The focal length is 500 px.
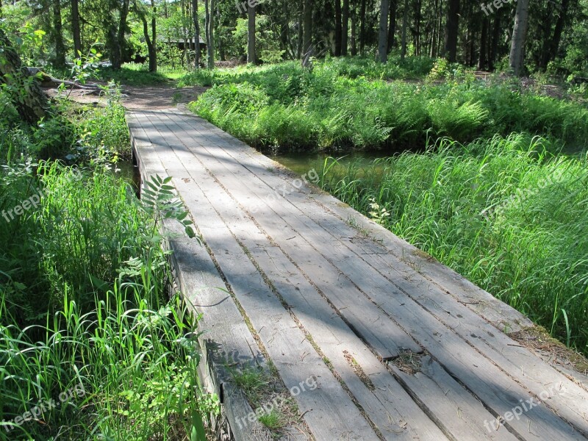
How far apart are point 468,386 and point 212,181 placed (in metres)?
4.07

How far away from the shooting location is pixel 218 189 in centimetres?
540

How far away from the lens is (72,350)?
130 inches

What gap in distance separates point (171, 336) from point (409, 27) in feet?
153

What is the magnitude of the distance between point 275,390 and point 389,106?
9530mm

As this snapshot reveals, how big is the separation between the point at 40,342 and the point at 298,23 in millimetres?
35977

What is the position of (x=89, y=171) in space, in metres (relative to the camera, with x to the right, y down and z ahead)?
(-2.76, -0.66, 6.69)

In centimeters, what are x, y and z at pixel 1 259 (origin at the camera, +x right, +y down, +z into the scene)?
(-222, 30, 378)

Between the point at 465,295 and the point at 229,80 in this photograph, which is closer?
the point at 465,295

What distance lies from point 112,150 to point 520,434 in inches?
337

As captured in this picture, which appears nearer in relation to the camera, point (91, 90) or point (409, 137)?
point (409, 137)

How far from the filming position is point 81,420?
2838 mm

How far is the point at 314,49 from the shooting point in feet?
118

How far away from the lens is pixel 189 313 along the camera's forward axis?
9.75 ft

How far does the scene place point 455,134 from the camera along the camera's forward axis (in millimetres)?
10992

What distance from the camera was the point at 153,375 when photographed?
2.79 metres

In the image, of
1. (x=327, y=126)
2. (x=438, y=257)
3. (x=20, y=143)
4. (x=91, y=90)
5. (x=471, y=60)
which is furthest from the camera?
(x=471, y=60)

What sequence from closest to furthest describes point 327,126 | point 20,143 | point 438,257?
point 438,257 → point 20,143 → point 327,126

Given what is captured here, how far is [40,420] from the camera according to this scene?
275 cm

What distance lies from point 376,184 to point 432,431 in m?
5.90

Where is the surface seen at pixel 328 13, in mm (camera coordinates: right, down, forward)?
(2586, -15325, 36781)

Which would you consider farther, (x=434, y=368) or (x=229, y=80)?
(x=229, y=80)

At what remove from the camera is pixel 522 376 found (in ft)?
7.69
